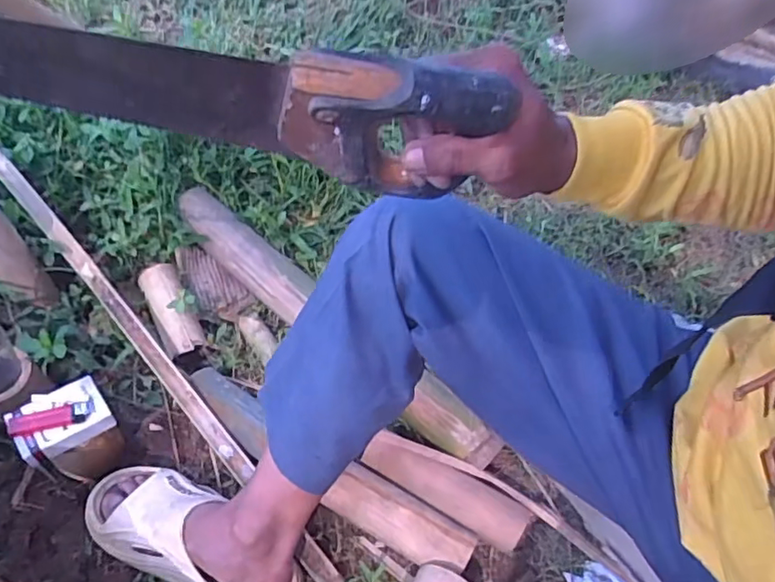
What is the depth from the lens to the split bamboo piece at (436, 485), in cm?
71.9
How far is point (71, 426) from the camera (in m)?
0.647
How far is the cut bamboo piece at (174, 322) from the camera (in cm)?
81.2
